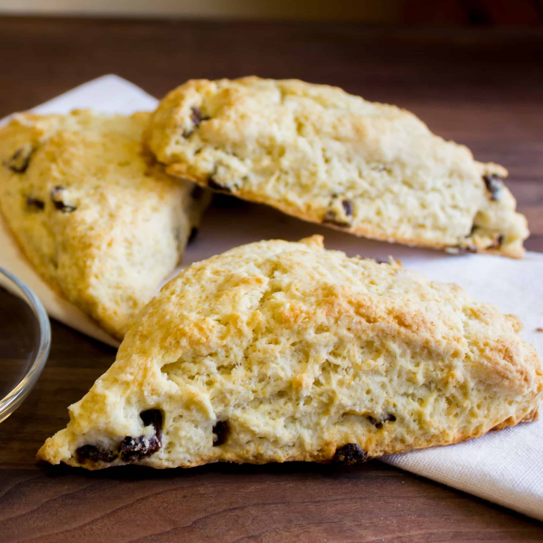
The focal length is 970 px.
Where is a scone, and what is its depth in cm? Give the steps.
Location: (335, 164)
Endpoints: (156, 112), (525, 221)
Apparent size = √((525 - 156)² + (221 - 112)²) = 385 px
Actual size ≈ 10.5 cm
Distance = focal length × actual size / apparent size = 970 × 10.5 / 385 = 26.5 cm
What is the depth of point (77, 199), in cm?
25.6
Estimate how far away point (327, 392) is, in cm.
21.1
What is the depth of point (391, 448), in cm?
21.3
